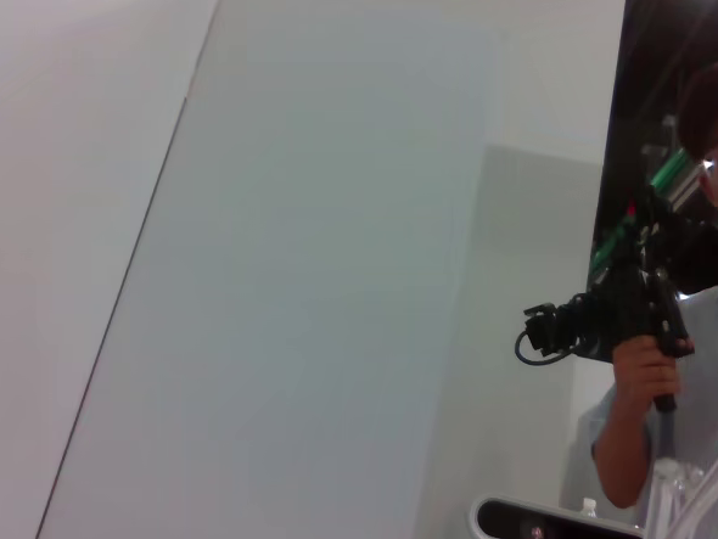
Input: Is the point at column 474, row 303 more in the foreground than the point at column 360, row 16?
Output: No
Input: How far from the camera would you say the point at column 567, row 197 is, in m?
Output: 2.09 meters
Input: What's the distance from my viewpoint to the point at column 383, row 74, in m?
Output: 0.98 meters
